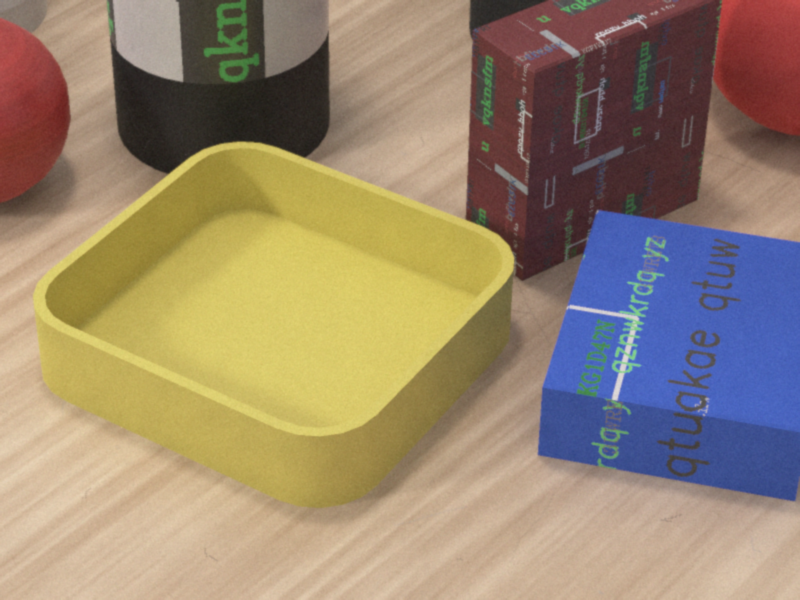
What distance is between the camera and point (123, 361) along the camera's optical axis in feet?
2.08

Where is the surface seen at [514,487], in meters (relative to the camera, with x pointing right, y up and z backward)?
(0.033, -0.055, -0.635)

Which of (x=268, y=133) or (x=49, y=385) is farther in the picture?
(x=268, y=133)

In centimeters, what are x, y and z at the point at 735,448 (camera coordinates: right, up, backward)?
(9.6, -4.2, -62.4)

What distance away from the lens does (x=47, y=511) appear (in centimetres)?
62.5

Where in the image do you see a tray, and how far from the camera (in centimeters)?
(276, 321), 68.8 centimeters

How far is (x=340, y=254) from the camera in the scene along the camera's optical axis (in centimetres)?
71.5

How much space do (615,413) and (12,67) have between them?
0.23 metres

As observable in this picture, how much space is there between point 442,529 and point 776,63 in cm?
21.7

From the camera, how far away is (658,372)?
0.63 meters

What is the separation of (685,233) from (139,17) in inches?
7.60

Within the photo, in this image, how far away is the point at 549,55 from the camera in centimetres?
66.5

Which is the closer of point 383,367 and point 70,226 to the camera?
point 383,367

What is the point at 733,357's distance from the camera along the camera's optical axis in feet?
2.09

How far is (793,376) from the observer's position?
2.072 feet

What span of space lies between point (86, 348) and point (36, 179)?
0.10 m

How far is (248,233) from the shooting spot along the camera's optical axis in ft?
2.37

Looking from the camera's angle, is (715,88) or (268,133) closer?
(268,133)
